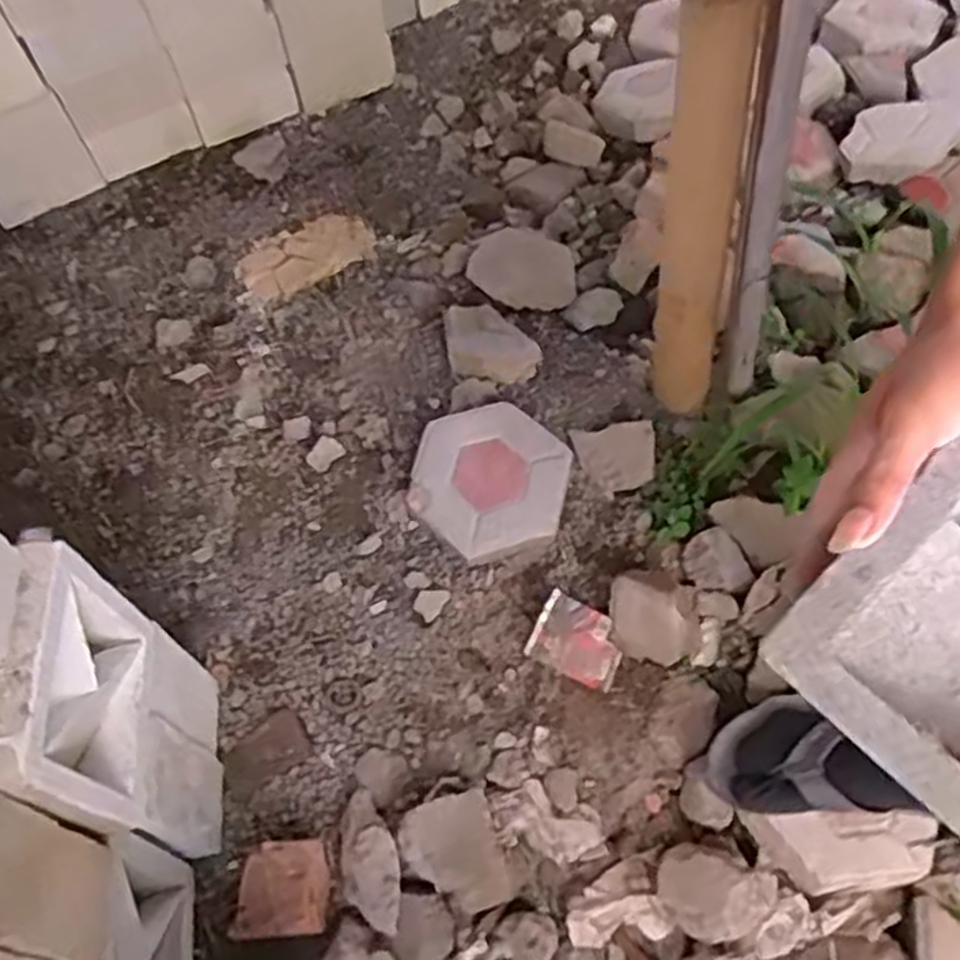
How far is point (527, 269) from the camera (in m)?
1.381
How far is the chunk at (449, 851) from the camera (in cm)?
93.3
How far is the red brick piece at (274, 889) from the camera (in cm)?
94.1
